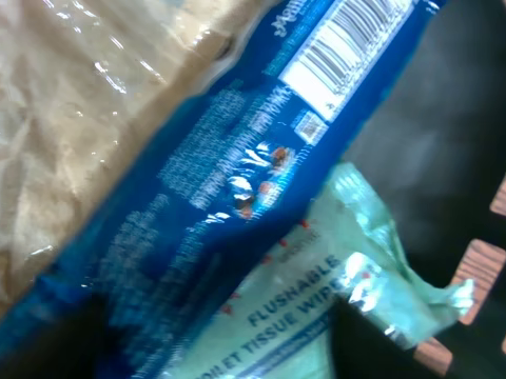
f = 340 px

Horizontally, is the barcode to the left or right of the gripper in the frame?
Right
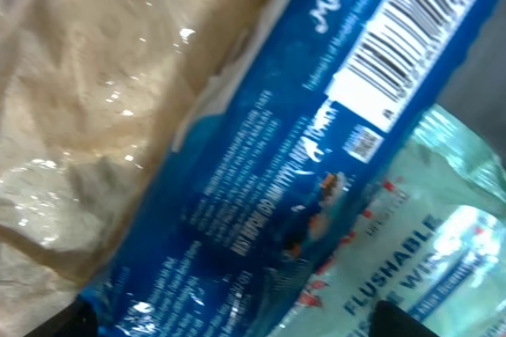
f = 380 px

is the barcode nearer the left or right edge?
Right
